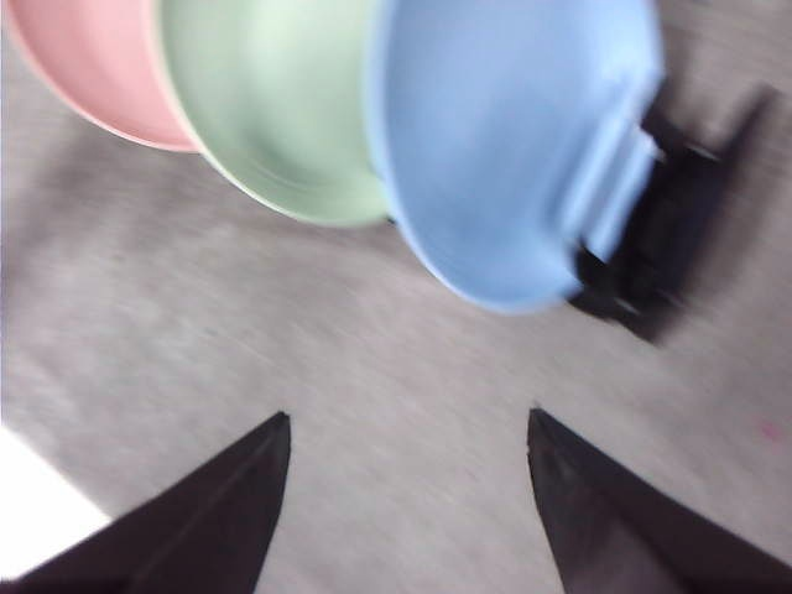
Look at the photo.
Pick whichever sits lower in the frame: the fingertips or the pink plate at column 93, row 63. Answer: The fingertips.
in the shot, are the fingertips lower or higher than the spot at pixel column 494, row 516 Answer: Higher.
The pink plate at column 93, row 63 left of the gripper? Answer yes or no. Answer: Yes.
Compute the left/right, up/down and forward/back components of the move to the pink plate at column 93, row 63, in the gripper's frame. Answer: Left 21.1 cm, up 8.1 cm, forward 30.5 cm.
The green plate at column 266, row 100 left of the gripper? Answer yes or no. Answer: Yes.
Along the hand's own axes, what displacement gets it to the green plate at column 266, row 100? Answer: Left 8.3 cm, up 6.0 cm, forward 24.8 cm.
